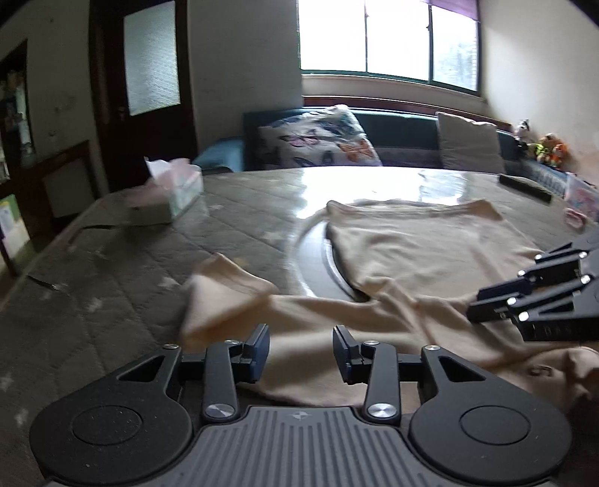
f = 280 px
1. How distant is the point at 420,315 from the point at 437,388 in cm? Roughly is fine. Leave out the unit.
15
2. which is nearer, the point at 420,315 or the point at 246,159
point at 420,315
3. I'd like the distance from the camera to the point at 437,388. In cm, please. Roughly is fine. Leave out the unit.
7
4. Can you tell how far the point at 249,371 is from the camera in cm? Roughly is fine. Leave out the unit.
10
5. Depth to the point at 401,358, please. In cm, please. Roughly is fine. Leave out the unit.
10
6. The point at 168,359 — depth in cm? Roughly is fine. Leave out the unit.
8
